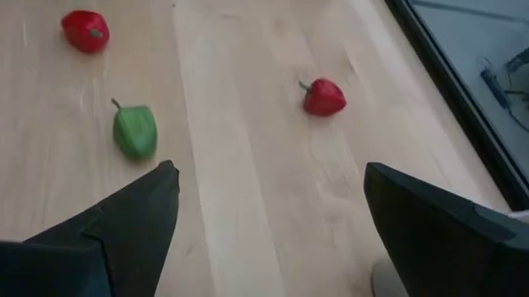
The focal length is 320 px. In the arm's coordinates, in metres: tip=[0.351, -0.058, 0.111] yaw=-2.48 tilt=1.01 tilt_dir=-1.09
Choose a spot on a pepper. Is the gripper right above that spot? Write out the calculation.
Pepper: at (325, 101)
Spot straight below the gripper: (211, 255)
Gap right in the image ≈ 0.089 m
Gap up in the image ≈ 0.129 m
Image right, in the arm's axes = (cos(yaw), sin(yaw)) = (cos(-2.48), sin(-2.48)) = (-0.789, -0.614)
Image up, in the arm's axes = (-sin(yaw), cos(yaw)) = (0.614, -0.789)
Move = gap right × image right + gap up × image up = 0.089 × (-0.789, -0.614) + 0.129 × (0.614, -0.789) = (0.009, -0.156) m
Goal = tip + move = (0.351, -0.058) + (0.009, -0.156) = (0.360, -0.214) m
Distance to move = √(0.009² + (-0.156)²) = 0.156 m
Lined up (within 0.02 m)? 0.156 ≥ 0.02, so no
